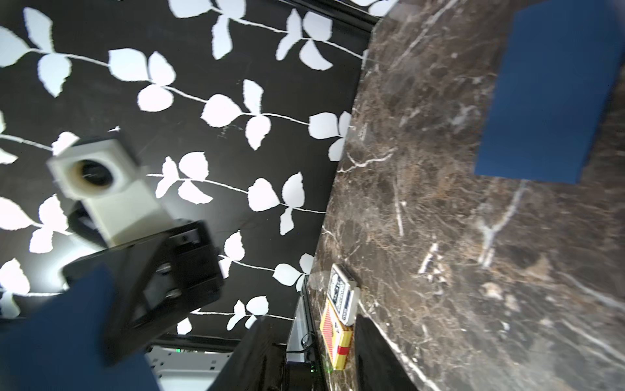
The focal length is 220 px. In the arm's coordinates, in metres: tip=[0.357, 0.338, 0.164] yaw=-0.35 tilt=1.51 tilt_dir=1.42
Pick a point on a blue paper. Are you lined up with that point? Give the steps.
Blue paper: at (561, 64)
Going straight down, the gripper lands at: (568, 369)
Gap right in the picture ≈ 0.122 m (measured parallel to the ground, though from here the point appears left of the landing spot)
Gap up in the picture ≈ 0.127 m
Picture right, in the arm's axes = (cos(yaw), sin(yaw)) = (cos(-0.35), sin(-0.35)) = (0.939, -0.343)
Picture up, in the arm's axes = (-sin(yaw), cos(yaw)) = (0.343, 0.939)
Move = gap right × picture right + gap up × picture up = 0.122 × (0.939, -0.343) + 0.127 × (0.343, 0.939) = (0.158, 0.077) m
New position = tip + move = (0.357, 0.338) + (0.158, 0.077) = (0.515, 0.415) m
Length of the move = √(0.158² + 0.077²) = 0.176 m
Lined up (within 0.02 m)? 0.176 ≥ 0.02, so no
